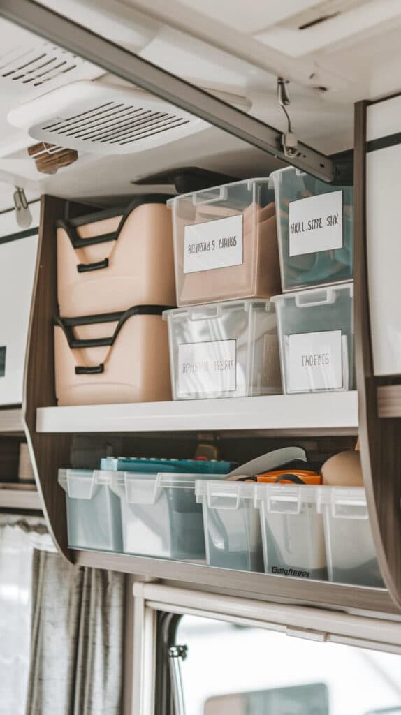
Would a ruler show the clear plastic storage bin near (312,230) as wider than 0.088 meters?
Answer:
Yes
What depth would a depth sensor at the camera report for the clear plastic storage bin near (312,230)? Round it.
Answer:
2.4 meters
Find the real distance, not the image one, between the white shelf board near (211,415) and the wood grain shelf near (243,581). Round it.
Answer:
0.4 meters
